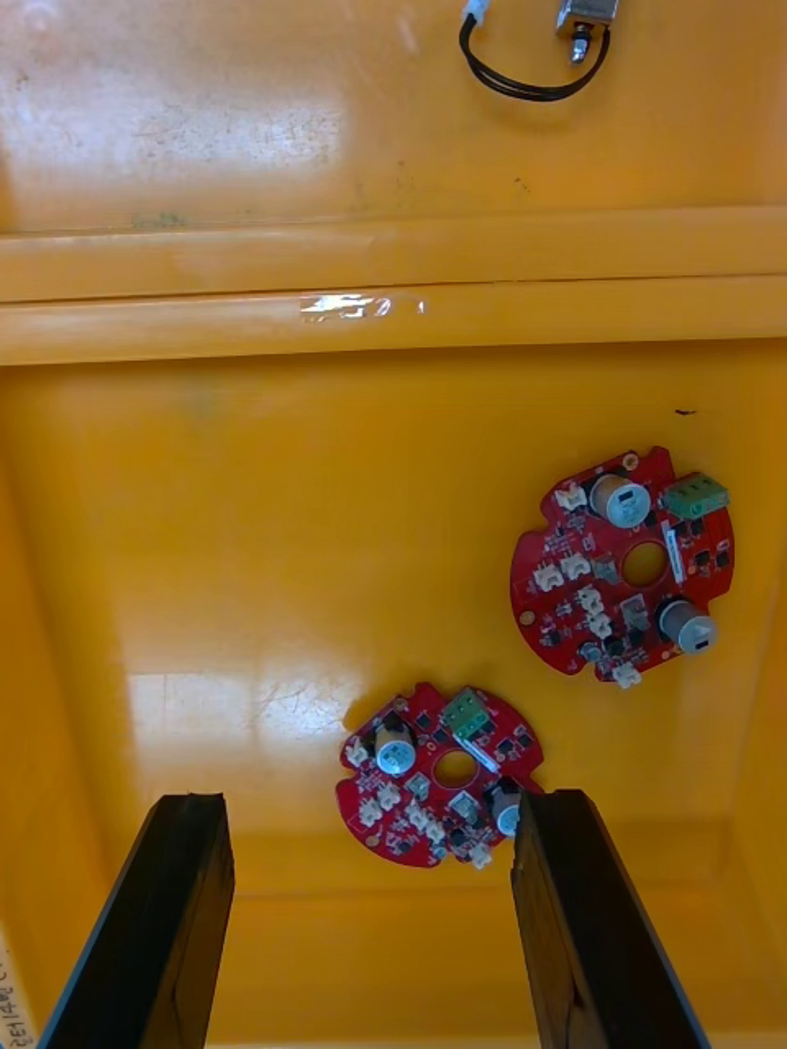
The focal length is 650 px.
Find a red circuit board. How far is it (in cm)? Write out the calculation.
Location: (700, 563)
Edge pixels: (534, 650), (674, 514)
Size in the image = sqrt((674 - 534)**2 + (650 - 514)**2) = 195 px
True size ~ 7.4 cm
Distance from the camera = focal length * true size / size in the image = 650 * 7.4 / 195 = 24.7 cm
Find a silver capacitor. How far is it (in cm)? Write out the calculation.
Location: (684, 625)
Edge pixels: (675, 642), (701, 611)
Size in the image = sqrt((701 - 675)**2 + (642 - 611)**2) = 40 px
True size ~ 1.5 cm
Distance from the camera = focal length * true size / size in the image = 650 * 1.5 / 40 = 24.4 cm
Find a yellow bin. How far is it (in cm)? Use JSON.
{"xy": [282, 381], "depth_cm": 23.1}
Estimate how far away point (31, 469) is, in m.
0.24
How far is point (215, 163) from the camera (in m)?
0.21
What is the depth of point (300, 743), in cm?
28.7
